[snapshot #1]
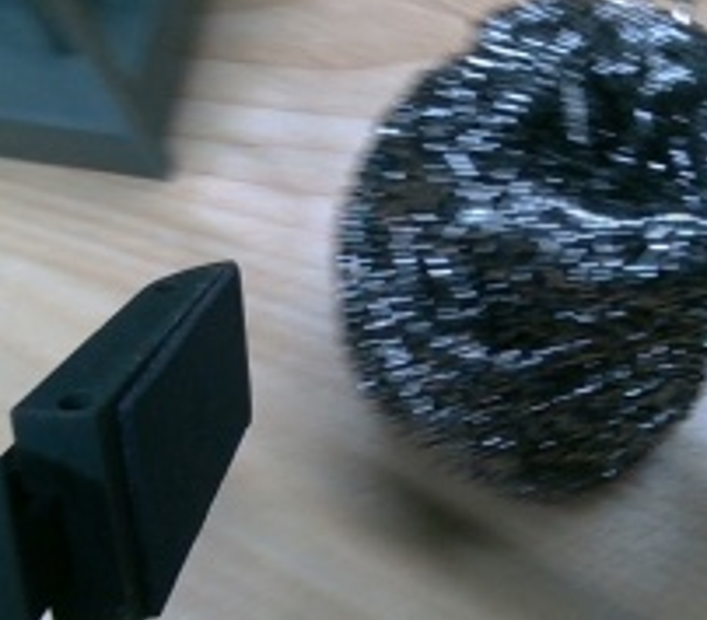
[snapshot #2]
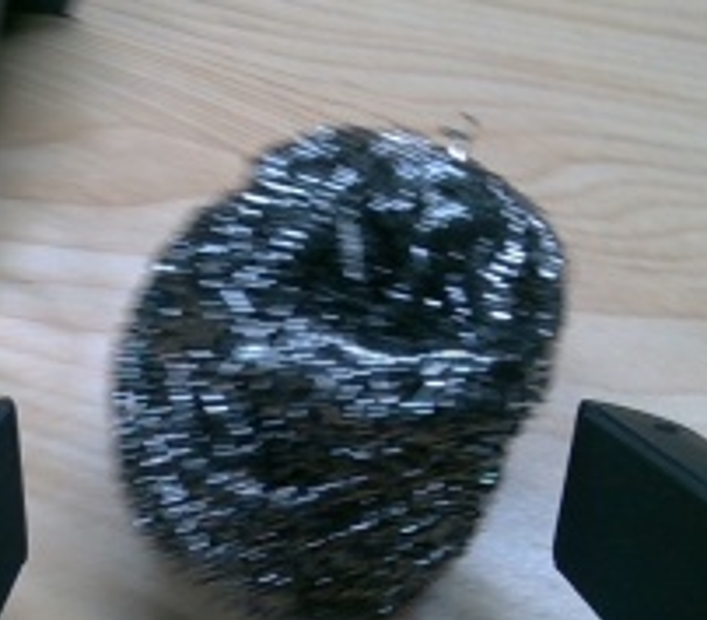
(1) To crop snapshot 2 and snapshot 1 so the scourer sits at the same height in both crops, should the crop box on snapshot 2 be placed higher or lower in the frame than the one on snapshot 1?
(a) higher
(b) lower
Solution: (b)
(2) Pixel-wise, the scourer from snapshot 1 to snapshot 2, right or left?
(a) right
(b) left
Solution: (b)
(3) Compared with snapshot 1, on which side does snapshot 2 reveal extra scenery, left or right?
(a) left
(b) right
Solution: (b)
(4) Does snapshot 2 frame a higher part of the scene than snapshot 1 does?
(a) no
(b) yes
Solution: (b)
